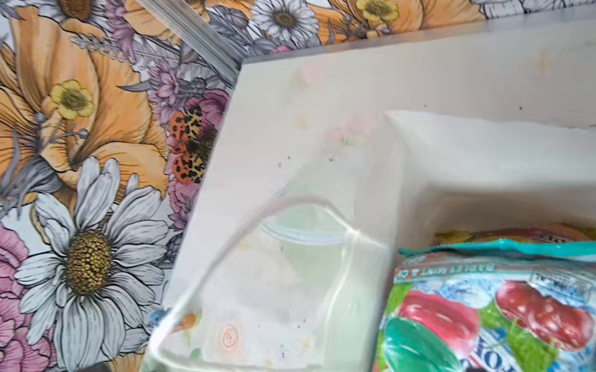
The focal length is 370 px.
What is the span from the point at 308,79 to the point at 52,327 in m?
0.570

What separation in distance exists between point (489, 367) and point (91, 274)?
2.082 ft

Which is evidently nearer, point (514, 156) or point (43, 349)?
point (514, 156)

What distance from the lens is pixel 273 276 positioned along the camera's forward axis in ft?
1.818

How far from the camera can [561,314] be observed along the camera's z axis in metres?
0.162

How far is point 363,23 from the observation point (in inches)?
23.59

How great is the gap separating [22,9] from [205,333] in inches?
20.75

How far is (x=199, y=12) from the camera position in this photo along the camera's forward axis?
0.695 m

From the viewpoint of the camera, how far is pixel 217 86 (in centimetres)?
80.1

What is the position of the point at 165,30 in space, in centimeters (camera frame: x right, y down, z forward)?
(-25.5, -27.7, 68.5)

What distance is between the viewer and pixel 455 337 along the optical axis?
0.185 m

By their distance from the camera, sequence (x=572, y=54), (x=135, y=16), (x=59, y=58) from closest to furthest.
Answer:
(x=572, y=54), (x=59, y=58), (x=135, y=16)

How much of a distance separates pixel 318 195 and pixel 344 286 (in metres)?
0.339

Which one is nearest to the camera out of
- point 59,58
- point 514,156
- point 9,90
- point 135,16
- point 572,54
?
point 514,156

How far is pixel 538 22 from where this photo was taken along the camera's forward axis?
46.8 centimetres

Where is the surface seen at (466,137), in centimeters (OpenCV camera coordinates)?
(9.0, -2.4, 20.5)

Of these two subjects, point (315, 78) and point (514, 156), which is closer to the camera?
point (514, 156)

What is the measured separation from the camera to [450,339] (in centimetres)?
18.7

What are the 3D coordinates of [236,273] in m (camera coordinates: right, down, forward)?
(-0.102, 0.132, 0.594)

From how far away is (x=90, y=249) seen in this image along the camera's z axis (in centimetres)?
61.5

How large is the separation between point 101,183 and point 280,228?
32.0cm

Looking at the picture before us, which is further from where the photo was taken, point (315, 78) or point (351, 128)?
point (315, 78)

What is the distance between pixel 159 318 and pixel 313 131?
41.2 centimetres
